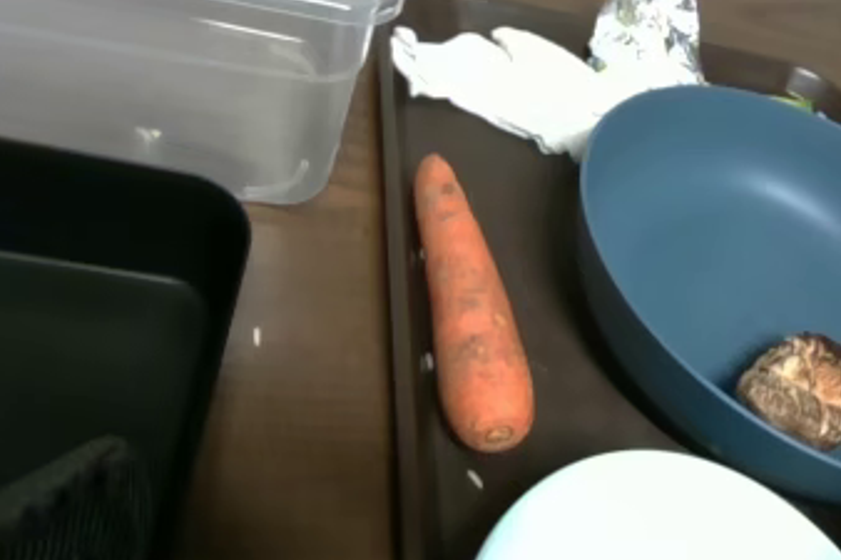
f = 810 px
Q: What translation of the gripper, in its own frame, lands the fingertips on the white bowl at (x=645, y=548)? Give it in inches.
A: right: 1.3, then down: 4.6, then forward: 3.4
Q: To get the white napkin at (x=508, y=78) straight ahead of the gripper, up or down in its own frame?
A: down
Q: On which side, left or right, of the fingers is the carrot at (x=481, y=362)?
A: left
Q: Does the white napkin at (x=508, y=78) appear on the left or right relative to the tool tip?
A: left
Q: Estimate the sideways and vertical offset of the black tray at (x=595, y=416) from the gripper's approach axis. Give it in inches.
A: right: 0.9, then down: 4.8
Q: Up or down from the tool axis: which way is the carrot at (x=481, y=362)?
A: down
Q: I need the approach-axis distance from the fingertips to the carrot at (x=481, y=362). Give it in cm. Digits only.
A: 13.1
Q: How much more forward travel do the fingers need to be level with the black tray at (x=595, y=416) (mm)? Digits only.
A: 147
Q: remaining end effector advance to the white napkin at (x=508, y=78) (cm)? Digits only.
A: 30.3
